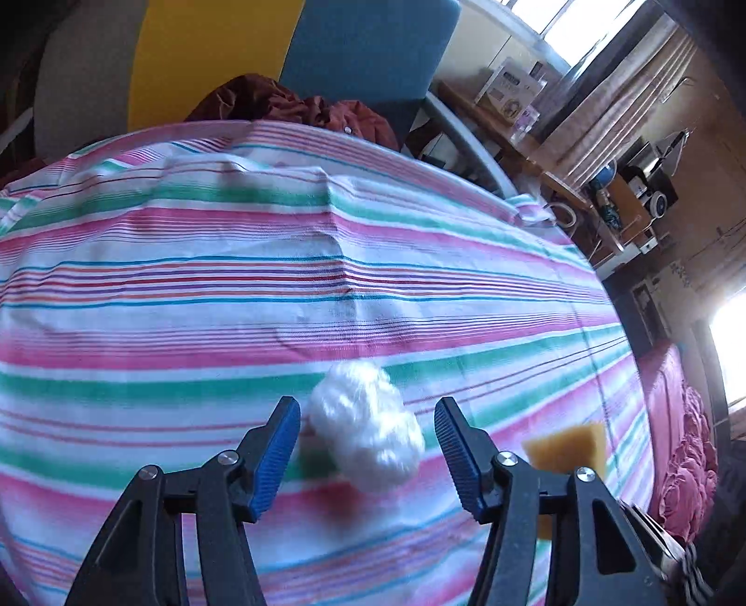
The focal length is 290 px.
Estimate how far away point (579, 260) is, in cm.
43.1
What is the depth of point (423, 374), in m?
0.183
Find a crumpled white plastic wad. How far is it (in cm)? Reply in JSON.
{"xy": [369, 431], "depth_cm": 12.0}
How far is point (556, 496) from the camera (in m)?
0.060
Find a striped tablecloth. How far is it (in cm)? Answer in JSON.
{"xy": [280, 289], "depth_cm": 16.8}
